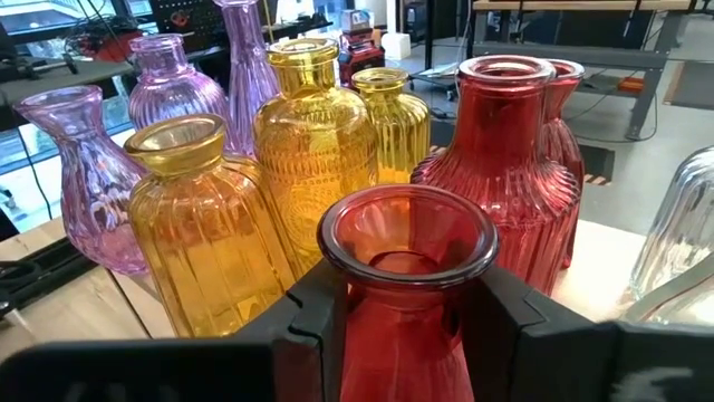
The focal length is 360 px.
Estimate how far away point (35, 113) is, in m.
0.180
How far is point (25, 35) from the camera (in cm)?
243.5
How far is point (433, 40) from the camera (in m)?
3.687
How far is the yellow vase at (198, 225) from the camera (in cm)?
13.5
